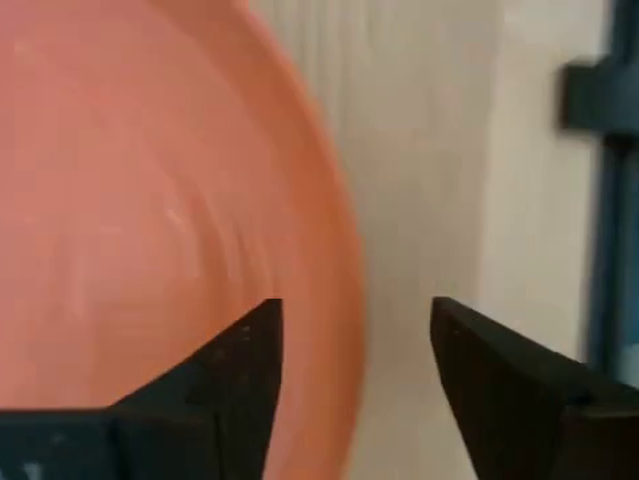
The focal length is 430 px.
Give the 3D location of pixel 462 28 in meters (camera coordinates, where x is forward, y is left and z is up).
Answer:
(0.164, -0.054, 0.080)

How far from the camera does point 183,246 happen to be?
142 millimetres

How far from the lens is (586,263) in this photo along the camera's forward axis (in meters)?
0.172

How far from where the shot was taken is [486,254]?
163mm

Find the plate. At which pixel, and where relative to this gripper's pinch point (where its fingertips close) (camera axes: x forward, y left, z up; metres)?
[87,200], offset (0.029, 0.085, 0.033)

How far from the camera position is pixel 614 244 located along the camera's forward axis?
17.3 cm

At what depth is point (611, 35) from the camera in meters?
0.176

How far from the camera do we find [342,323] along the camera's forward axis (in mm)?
152

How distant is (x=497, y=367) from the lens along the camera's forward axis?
0.072 meters

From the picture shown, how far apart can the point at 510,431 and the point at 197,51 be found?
0.142 meters

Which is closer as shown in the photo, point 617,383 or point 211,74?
point 617,383

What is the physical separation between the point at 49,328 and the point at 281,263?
7.7 centimetres

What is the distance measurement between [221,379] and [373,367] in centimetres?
10.0

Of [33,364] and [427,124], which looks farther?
[427,124]

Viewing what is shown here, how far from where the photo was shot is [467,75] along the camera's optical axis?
0.164 meters

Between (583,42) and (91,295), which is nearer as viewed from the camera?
(91,295)

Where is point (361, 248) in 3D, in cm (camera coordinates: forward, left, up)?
(15.4, -1.5, -0.3)

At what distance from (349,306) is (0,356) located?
4.46 inches
